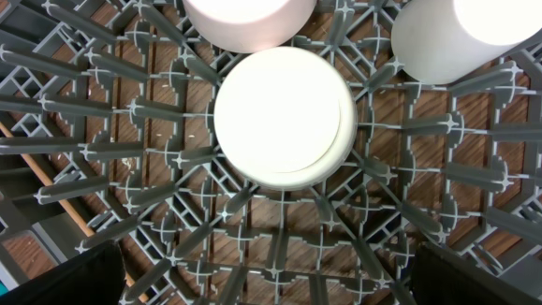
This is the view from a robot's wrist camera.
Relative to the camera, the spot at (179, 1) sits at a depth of 29.4 cm.
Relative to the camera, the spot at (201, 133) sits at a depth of 31.2 cm.
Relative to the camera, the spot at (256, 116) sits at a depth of 21.1 cm.
